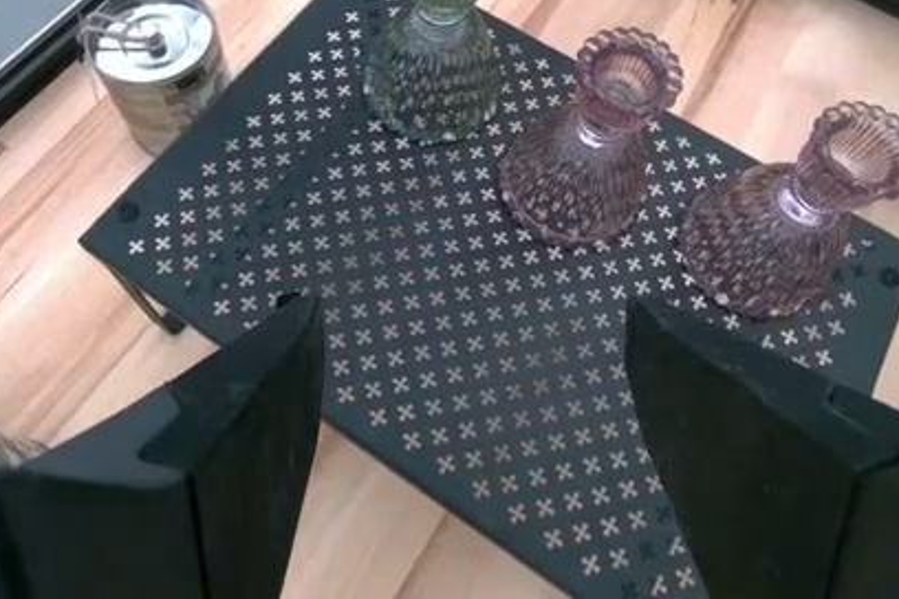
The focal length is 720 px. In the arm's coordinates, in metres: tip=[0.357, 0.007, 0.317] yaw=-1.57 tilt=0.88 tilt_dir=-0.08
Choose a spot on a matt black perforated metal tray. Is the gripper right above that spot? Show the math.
Matt black perforated metal tray: pixel (432, 355)
Spot straight below the gripper: (383, 539)
Gap right in the image ≈ 0.013 m
Gap up in the image ≈ 0.058 m
Image right, in the arm's axes = (cos(yaw), sin(yaw)) = (cos(-1.57), sin(-1.57)) = (0.001, -1.000)
Image up, in the arm's axes = (-sin(yaw), cos(yaw)) = (1.000, 0.001)
Move = gap right × image right + gap up × image up = 0.013 × (0.001, -1.000) + 0.058 × (1.000, 0.001) = (0.058, -0.013) m
New position = tip + move = (0.357, 0.007) + (0.058, -0.013) = (0.415, -0.006) m
Distance to move = √(0.058² + (-0.013)²) = 0.059 m
Lined up (within 0.02 m)? 0.059 ≥ 0.02, so no
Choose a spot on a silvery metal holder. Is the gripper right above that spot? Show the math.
Silvery metal holder: pixel (153, 67)
Spot straight below the gripper: (383, 539)
Gap right in the image ≈ -0.144 m
Gap up in the image ≈ 0.240 m
Image right, in the arm's axes = (cos(yaw), sin(yaw)) = (cos(-1.57), sin(-1.57)) = (0.001, -1.000)
Image up, in the arm's axes = (-sin(yaw), cos(yaw)) = (1.000, 0.001)
Move = gap right × image right + gap up × image up = -0.144 × (0.001, -1.000) + 0.240 × (1.000, 0.001) = (0.240, 0.144) m
New position = tip + move = (0.357, 0.007) + (0.240, 0.144) = (0.597, 0.151) m
Distance to move = √(0.240² + 0.144²) = 0.280 m
Lined up (within 0.02 m)? 0.280 ≥ 0.02, so no
